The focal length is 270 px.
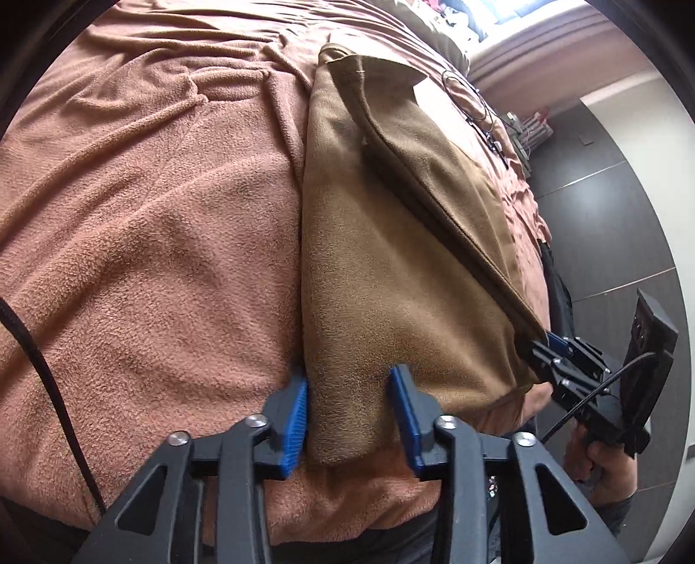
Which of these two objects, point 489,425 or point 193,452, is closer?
point 193,452

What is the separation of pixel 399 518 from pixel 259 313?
147mm

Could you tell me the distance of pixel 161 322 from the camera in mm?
83

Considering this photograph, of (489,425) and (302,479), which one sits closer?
(302,479)

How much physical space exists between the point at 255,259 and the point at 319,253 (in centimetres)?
2.9

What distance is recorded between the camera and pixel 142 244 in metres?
0.082

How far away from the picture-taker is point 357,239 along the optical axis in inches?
5.09

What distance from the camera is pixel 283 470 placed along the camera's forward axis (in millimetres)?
63

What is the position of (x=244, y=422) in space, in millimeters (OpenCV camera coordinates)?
(-33, 39, 76)

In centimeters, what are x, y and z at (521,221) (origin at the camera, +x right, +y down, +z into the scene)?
(36.8, -16.8, 46.0)

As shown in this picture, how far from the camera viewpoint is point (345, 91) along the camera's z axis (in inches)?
4.61

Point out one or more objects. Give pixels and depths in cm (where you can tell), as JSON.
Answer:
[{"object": "rust-brown bedspread", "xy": [152, 216], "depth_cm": 8.6}, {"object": "tan fleece garment", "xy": [391, 260], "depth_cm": 14.0}, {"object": "dark floor", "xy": [608, 216]}]

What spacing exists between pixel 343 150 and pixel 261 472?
0.526 ft

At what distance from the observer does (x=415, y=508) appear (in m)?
0.128

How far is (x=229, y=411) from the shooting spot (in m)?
0.089

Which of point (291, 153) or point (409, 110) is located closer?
point (291, 153)

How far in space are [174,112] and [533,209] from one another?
0.818 metres

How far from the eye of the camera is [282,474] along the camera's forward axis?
0.064 m
